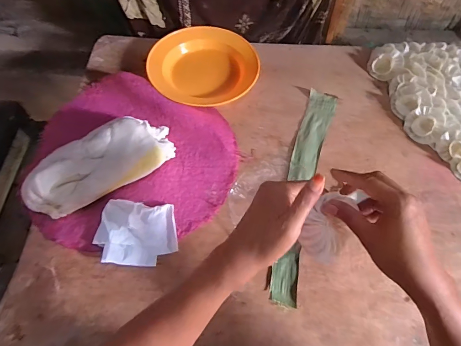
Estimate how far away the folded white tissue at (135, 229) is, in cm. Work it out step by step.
Edge pixels: (92, 240), (177, 240)
Actual size ≈ 13.0 cm
Size in the image = 177 - 92 = 85 px
Focal length ≈ 340 px
Depth = focal length * actual size / size in the image = 340 * 13.0 / 85 = 52.0 cm
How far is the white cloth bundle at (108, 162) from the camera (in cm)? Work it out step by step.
Edge pixels: (22, 201), (168, 127)
Actual size ≈ 25.7 cm
Size in the image = sqrt((168 - 22)^2 + (201 - 127)^2) = 164 px
Depth = focal length * actual size / size in the image = 340 * 25.7 / 164 = 53.3 cm
